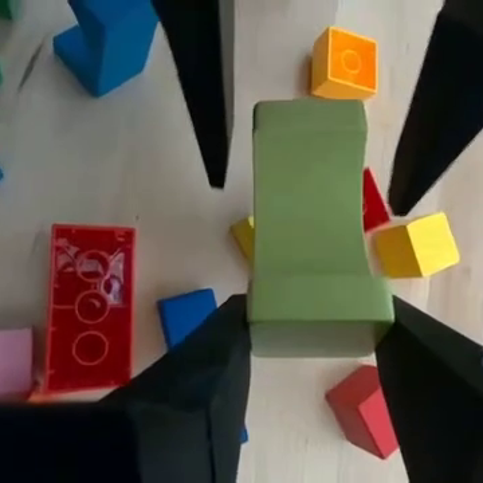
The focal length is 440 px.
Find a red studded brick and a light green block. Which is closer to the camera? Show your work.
Red studded brick: at (89, 311), depth ≈ 17.2 cm
Light green block: at (309, 230), depth ≈ 10.0 cm
Compare the depths: 10.0 < 17.2
Closer to the camera: light green block
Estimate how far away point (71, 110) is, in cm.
19.9
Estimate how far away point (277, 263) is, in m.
0.097
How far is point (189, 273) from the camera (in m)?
0.211
